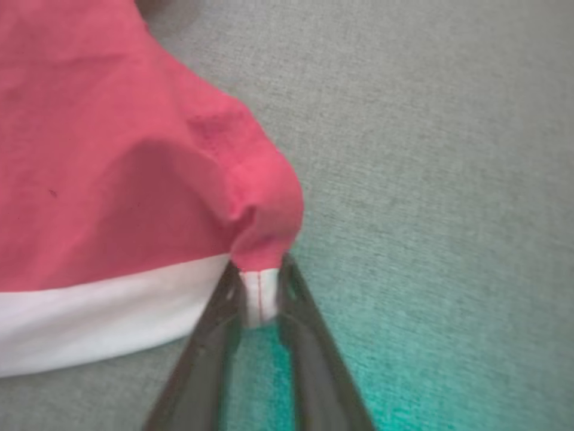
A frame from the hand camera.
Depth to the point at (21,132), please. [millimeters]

94 mm

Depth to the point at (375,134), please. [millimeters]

130 mm

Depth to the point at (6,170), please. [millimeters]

93 mm

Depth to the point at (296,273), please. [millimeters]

85 mm

